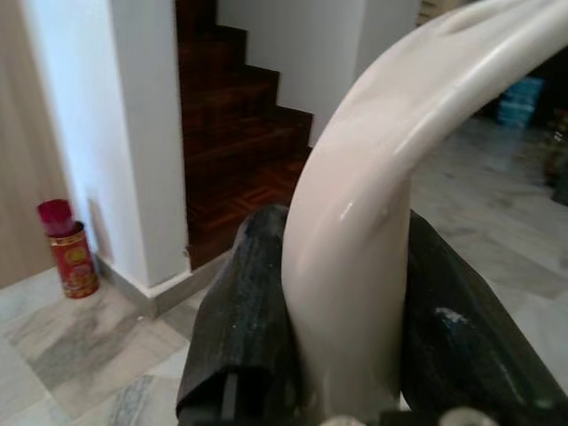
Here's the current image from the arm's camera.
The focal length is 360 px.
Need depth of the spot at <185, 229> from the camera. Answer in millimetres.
999 millimetres
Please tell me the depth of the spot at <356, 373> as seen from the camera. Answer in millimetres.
61 millimetres
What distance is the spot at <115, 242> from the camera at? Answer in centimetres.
101.9 centimetres
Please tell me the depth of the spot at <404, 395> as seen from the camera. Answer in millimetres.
66 millimetres
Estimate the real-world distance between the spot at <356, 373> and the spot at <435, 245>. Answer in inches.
1.1 inches
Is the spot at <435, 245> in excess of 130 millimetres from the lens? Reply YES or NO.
NO
